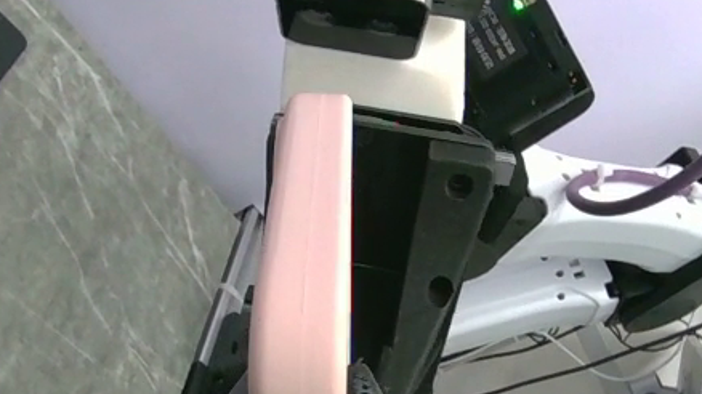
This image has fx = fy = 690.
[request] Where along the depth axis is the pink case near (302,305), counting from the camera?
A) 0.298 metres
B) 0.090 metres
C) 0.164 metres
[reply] B)
